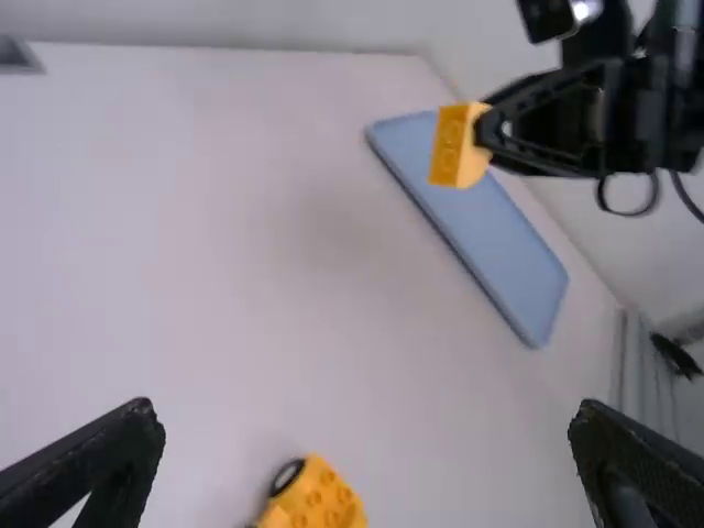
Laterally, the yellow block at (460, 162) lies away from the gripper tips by 5 cm to the right.
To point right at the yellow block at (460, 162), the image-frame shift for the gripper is up.
